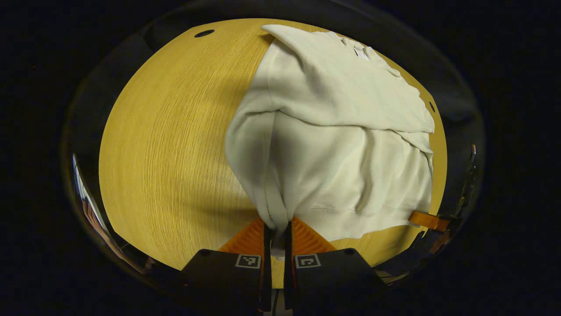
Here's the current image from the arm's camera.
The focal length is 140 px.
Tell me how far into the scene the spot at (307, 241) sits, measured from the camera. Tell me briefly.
Depth: 3.7 inches.
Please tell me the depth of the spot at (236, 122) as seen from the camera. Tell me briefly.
Depth: 5.3 inches.
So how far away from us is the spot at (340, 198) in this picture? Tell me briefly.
Depth: 6.0 inches.
